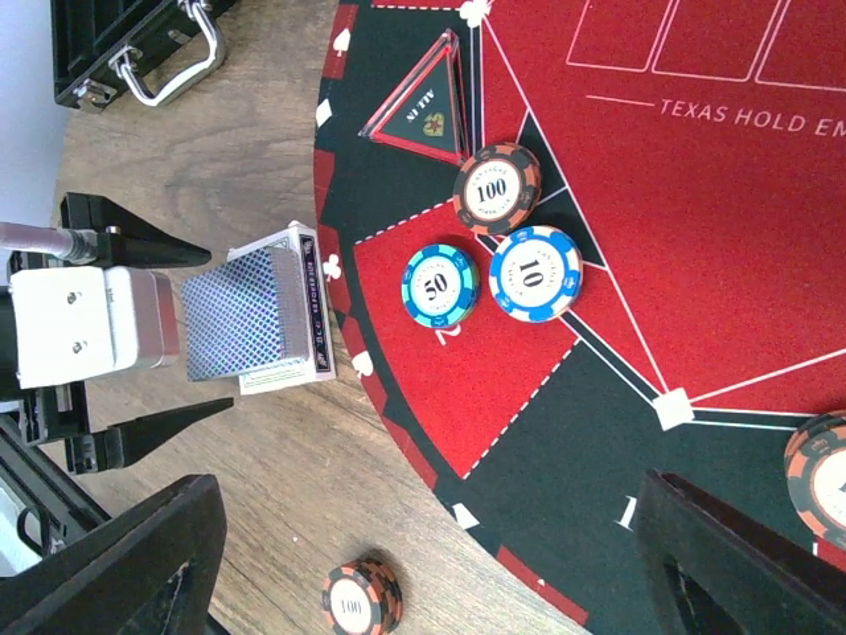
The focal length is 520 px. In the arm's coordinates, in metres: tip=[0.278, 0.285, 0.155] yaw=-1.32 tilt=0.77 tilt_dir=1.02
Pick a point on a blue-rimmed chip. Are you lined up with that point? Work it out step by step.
Blue-rimmed chip: at (536, 265)
Going straight down, the gripper lands at: (616, 427)
Offset right in the image ≈ -0.028 m
Offset up in the image ≈ 0.066 m
Image right, in the arm's axes = (cos(yaw), sin(yaw)) = (cos(-1.32), sin(-1.32)) = (0.248, -0.969)
Image up, in the arm's axes = (-sin(yaw), cos(yaw)) = (0.969, 0.248)
Move = offset right * image right + offset up * image up = -0.028 * (0.248, -0.969) + 0.066 * (0.969, 0.248) = (0.057, 0.043) m
Goal = tip + move = (0.278, 0.285) + (0.057, 0.043) = (0.335, 0.328) m
Distance to move = sqrt(0.057^2 + 0.043^2) = 0.071 m
Lined up (within 0.02 m)? 0.071 >= 0.02, so no
